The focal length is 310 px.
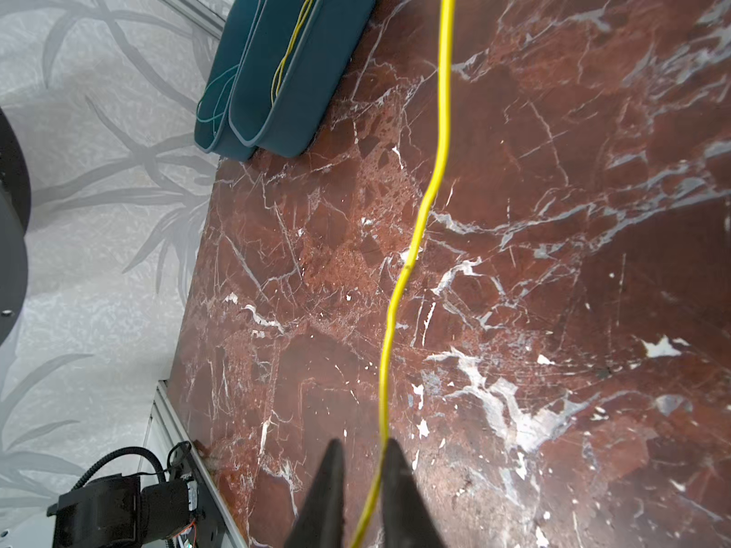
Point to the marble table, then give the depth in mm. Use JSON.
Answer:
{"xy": [597, 284], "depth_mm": 169}

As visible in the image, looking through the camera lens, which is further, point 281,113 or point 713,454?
point 281,113

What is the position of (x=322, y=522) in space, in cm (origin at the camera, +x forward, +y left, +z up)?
(6.3, 0.9, -4.8)

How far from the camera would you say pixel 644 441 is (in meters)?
0.147

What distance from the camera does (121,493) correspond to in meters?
0.371

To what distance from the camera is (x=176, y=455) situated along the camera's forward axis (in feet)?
1.658

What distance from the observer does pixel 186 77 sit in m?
0.640

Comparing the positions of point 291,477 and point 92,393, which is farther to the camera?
point 92,393

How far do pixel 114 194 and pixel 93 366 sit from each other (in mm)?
322

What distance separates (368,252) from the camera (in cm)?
29.2

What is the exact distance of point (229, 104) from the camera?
17.49 inches

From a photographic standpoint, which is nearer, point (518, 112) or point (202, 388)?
point (518, 112)

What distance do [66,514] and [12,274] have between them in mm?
382

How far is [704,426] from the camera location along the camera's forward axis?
0.135 meters

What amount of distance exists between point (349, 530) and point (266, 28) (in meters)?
0.553

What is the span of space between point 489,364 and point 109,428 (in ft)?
2.611

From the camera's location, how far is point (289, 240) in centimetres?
39.4

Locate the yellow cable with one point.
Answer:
(410, 256)

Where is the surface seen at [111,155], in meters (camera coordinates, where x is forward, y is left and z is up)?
(0.576, 0.482, 0.211)
